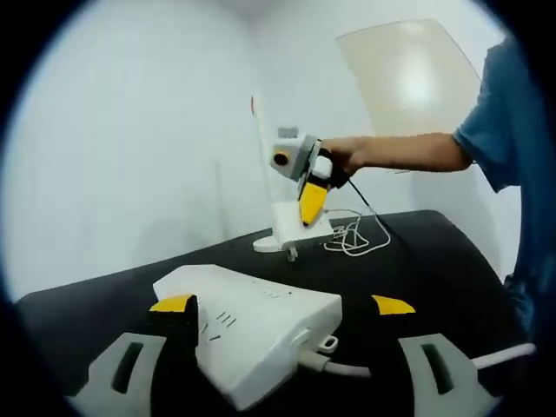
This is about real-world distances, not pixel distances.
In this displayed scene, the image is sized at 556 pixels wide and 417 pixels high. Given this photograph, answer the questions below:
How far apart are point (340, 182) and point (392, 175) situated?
46.5 cm

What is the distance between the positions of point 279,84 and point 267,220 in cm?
73.1

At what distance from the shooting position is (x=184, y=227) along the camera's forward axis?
54.0cm

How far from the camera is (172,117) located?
0.51m

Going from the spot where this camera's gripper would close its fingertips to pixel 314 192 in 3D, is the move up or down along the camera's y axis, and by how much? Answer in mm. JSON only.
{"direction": "up", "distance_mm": 73}

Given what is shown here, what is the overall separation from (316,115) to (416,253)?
0.73 metres

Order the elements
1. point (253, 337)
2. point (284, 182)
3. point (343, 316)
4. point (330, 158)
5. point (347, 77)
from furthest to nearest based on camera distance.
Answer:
point (284, 182)
point (347, 77)
point (330, 158)
point (343, 316)
point (253, 337)

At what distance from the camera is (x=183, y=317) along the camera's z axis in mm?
74

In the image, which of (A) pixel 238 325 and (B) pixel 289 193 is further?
(B) pixel 289 193

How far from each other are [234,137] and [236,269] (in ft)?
2.05

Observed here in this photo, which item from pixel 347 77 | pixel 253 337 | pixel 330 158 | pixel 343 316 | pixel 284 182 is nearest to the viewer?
pixel 253 337

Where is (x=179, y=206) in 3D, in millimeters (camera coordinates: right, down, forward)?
(-342, -21, 532)

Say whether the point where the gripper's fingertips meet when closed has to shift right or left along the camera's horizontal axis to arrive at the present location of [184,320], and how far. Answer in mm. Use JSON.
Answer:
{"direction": "left", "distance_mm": 48}

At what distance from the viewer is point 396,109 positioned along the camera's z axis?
1.752ft

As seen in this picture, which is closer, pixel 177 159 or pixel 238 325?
pixel 238 325

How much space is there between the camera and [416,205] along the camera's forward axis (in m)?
0.56

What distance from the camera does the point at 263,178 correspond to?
33.80 inches

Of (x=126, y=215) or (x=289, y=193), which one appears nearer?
(x=126, y=215)

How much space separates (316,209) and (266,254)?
22.6cm

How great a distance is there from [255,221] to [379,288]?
67.7 centimetres

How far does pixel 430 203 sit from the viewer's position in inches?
20.63

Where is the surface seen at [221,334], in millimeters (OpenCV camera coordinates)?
(-36, 72, 86)

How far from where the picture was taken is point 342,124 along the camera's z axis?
0.68 metres

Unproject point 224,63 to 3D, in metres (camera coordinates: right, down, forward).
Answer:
(-0.311, -0.779, 0.688)

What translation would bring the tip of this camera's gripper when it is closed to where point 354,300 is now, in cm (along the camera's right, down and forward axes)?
(6.9, 3.2, 2.6)

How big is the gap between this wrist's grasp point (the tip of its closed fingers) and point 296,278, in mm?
114

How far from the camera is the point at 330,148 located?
0.27 metres
